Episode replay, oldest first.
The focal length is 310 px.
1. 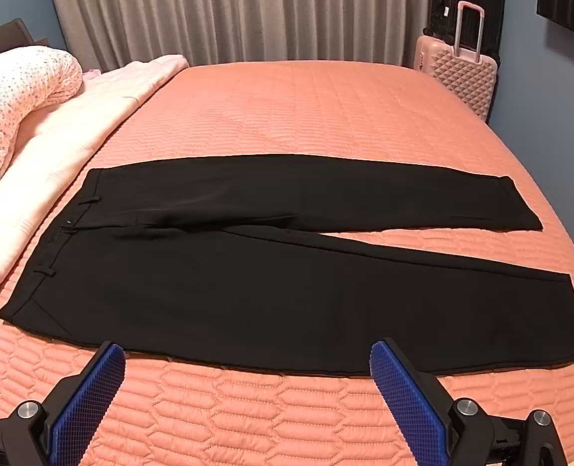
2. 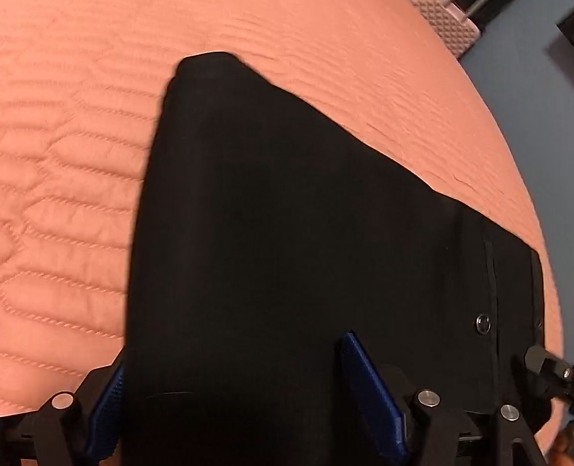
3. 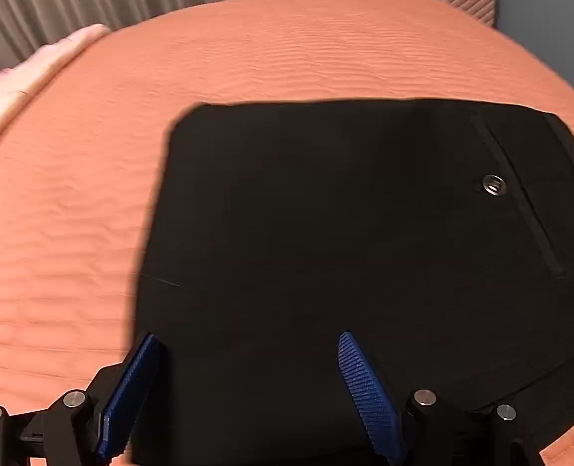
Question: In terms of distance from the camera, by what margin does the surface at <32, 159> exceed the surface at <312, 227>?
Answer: ~5.5 inches

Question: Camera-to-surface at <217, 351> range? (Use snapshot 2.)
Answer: ~4.4 inches

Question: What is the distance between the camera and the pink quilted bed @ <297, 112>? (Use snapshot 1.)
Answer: ~32.9 inches

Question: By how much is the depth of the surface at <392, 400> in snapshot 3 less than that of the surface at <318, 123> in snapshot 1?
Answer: 28.1 inches

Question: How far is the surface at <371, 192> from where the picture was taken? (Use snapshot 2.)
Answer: ~8.0 inches

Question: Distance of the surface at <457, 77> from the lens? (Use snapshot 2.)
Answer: ~25.0 inches

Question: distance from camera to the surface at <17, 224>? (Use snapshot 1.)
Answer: ~17.6 inches

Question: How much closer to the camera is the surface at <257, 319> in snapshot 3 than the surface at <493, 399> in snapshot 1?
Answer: 6.4 inches

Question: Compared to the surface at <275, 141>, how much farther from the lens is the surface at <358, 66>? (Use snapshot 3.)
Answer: ~5.4 inches

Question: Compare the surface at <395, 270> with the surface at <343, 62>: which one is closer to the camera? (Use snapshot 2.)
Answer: The surface at <395, 270>

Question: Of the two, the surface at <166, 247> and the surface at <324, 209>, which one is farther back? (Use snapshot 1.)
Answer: The surface at <324, 209>

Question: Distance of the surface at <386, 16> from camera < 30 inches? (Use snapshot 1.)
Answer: No

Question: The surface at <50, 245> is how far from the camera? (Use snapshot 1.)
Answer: ~17.1 inches

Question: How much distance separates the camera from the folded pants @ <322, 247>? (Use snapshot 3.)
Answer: ~5.6 inches

